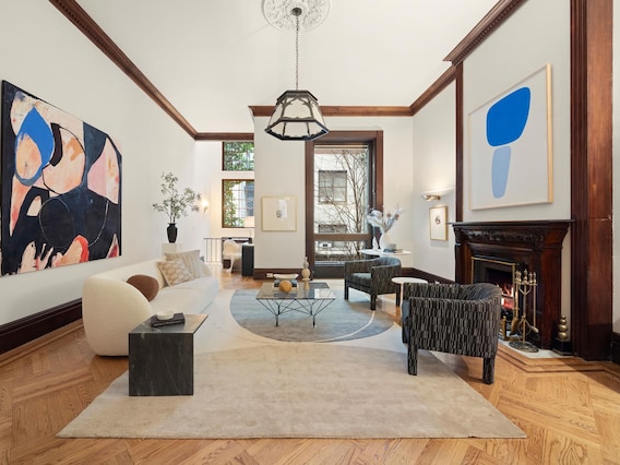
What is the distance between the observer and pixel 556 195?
10.3ft

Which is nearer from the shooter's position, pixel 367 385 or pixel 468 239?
pixel 367 385

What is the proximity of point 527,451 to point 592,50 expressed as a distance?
319 centimetres

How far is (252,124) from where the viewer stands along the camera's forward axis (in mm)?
8104

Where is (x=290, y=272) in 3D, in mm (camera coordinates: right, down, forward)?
(-430, 876, 6973)

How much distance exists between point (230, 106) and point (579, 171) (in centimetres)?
613

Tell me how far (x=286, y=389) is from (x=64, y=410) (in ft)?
4.80

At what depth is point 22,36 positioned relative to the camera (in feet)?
9.78

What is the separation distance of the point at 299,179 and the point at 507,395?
543cm

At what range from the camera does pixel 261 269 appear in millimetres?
6916

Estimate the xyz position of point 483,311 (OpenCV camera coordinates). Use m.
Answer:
(1.31, 0.60, 2.47)

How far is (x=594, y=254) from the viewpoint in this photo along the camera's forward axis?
284 centimetres

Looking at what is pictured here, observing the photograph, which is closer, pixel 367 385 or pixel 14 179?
pixel 367 385

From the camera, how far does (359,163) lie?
736 centimetres

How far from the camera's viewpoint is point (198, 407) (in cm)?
207

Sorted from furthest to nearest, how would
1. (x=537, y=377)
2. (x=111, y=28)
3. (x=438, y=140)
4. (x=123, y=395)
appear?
(x=438, y=140)
(x=111, y=28)
(x=537, y=377)
(x=123, y=395)

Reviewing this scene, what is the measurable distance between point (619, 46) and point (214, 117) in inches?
272

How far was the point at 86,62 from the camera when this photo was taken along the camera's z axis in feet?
13.0

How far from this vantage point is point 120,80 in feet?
15.7

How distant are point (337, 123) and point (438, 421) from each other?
6170mm

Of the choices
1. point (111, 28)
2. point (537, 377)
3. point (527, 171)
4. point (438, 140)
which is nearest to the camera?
point (537, 377)

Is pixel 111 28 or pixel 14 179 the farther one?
pixel 111 28

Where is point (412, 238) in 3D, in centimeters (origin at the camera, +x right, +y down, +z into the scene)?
(220, 13, 697)
